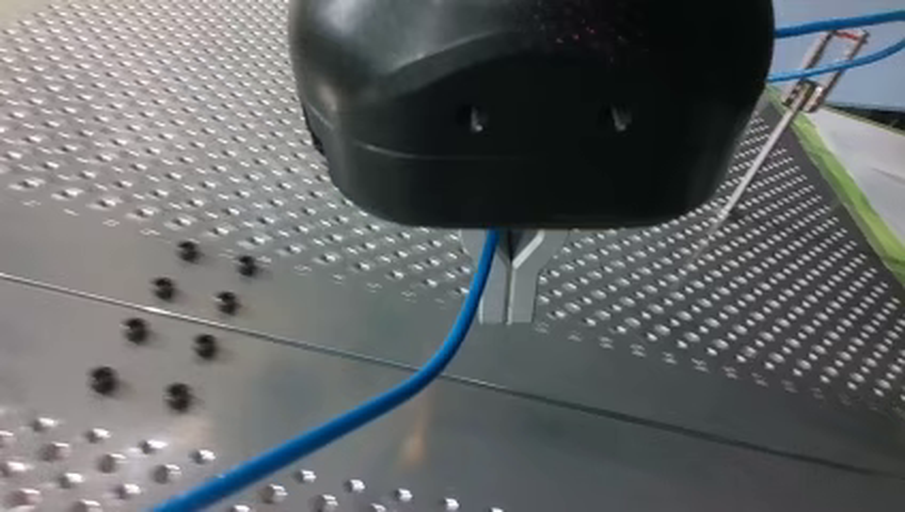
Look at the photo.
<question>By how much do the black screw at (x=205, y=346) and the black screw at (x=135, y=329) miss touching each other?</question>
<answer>2.1 cm</answer>
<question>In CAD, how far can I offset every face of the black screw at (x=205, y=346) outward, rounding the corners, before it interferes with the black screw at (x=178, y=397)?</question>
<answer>2.2 cm</answer>
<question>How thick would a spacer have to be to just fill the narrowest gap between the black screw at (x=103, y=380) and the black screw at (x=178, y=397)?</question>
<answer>1.9 cm</answer>
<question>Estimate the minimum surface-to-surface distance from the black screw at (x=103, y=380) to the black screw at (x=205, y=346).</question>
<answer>3.3 cm</answer>
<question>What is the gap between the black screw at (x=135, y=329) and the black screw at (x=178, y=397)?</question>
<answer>3.2 cm</answer>
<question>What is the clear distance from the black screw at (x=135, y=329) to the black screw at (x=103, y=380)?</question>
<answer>2.2 cm</answer>
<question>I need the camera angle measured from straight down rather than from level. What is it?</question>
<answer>55 degrees</answer>
